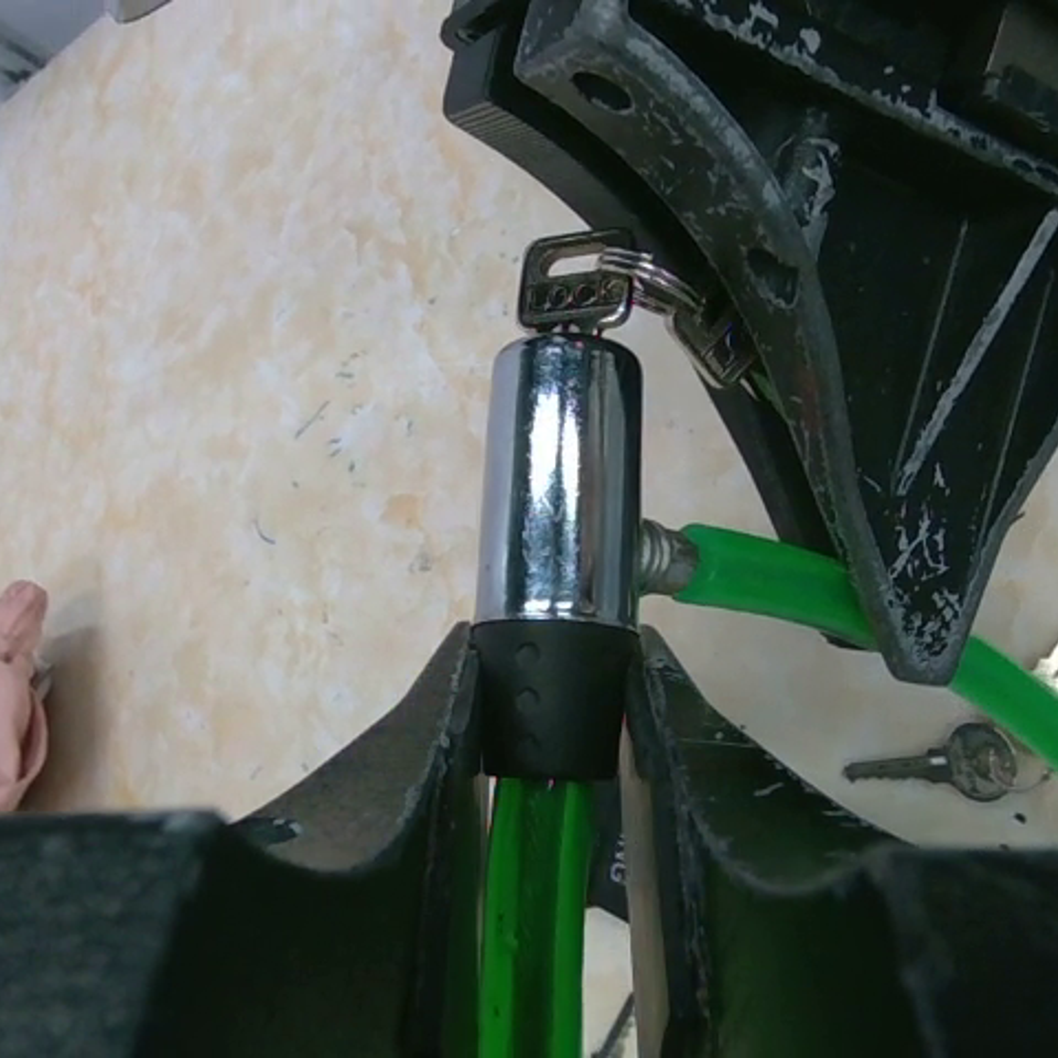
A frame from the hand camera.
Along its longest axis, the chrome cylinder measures 3.8 cm.
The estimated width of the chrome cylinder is 2.0 cm.
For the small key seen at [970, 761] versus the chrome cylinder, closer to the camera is the chrome cylinder.
